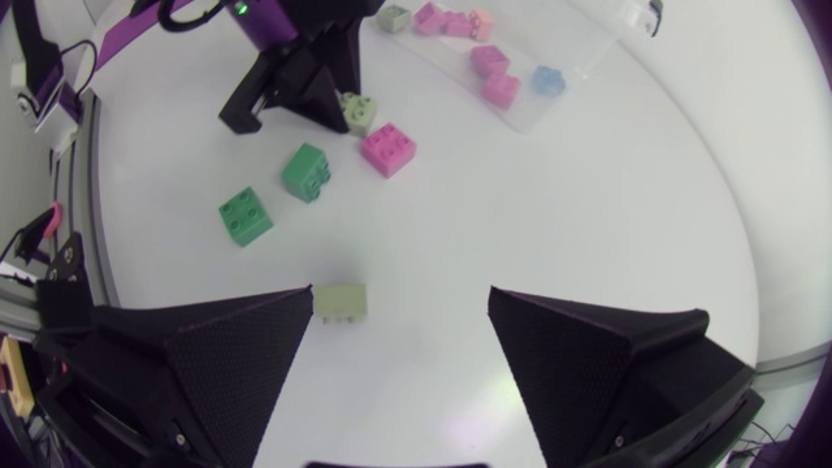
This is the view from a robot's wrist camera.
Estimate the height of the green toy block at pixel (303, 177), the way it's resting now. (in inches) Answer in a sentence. The green toy block at pixel (303, 177) stands 1.3 inches high.
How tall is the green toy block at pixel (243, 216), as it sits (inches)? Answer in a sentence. As it sits, the green toy block at pixel (243, 216) is 0.9 inches tall.
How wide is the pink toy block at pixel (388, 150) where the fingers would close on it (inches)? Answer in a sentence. A gripper closing on the pink toy block at pixel (388, 150) needs an opening of about 1.3 inches.
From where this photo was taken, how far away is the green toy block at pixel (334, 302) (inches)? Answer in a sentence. From the viewpoint of this photo, the green toy block at pixel (334, 302) is 6.7 inches away.
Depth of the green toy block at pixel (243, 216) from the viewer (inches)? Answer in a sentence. From the lens, the green toy block at pixel (243, 216) is about 7.6 inches away.
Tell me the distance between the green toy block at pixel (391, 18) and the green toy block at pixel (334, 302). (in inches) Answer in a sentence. The distance of the green toy block at pixel (391, 18) from the green toy block at pixel (334, 302) is about 11.9 inches.
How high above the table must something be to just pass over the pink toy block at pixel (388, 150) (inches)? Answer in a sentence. The top of the pink toy block at pixel (388, 150) is 0.9 inches above the table.
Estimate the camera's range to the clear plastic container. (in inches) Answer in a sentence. Along the camera's viewing axis, the clear plastic container is 6.0 inches out.
